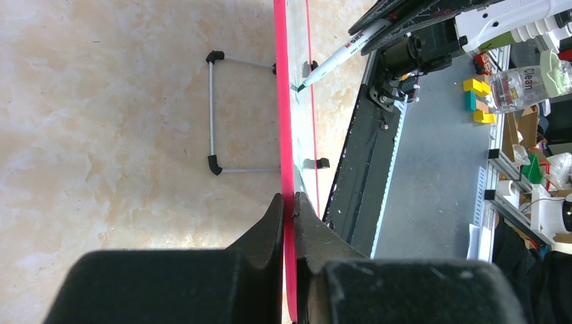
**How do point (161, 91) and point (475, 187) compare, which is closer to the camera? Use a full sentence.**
The nearer to the camera, of point (161, 91) and point (475, 187), is point (161, 91).

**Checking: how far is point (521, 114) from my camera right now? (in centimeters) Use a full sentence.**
The camera is separated from point (521, 114) by 102.2 cm.

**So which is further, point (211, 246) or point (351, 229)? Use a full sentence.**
Between point (211, 246) and point (351, 229), the one lying at greater depth is point (351, 229).

